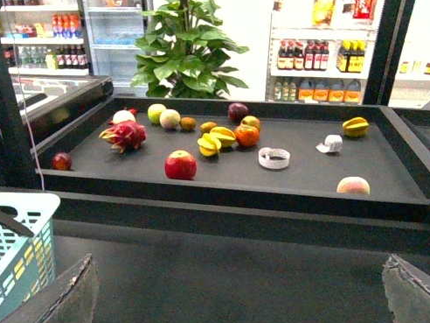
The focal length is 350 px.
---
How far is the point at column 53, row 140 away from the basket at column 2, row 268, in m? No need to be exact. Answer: I get 0.78 m.
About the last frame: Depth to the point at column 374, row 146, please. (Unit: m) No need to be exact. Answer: Around 1.18 m.
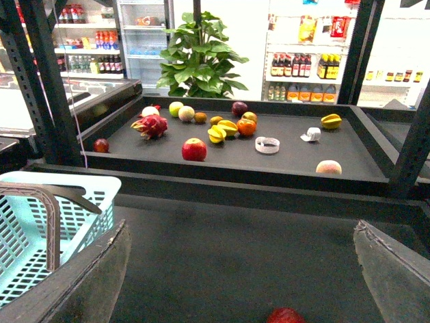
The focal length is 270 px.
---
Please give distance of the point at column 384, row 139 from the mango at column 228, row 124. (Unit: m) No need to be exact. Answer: It comes to 0.60 m.
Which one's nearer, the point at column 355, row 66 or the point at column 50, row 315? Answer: Going with the point at column 50, row 315.
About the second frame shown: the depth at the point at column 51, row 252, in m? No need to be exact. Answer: Estimated at 0.37 m.
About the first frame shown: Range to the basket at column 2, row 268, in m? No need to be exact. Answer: The camera is 0.41 m from the basket at column 2, row 268.
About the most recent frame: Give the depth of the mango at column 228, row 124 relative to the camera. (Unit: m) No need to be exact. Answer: It's 1.17 m away.
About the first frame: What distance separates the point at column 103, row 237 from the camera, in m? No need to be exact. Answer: It's roughly 0.78 m from the lens.
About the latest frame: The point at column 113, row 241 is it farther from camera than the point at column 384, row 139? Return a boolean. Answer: False
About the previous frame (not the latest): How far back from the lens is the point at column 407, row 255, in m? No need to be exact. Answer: Depth: 0.72 m.
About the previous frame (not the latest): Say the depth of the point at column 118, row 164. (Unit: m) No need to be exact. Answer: About 1.10 m.
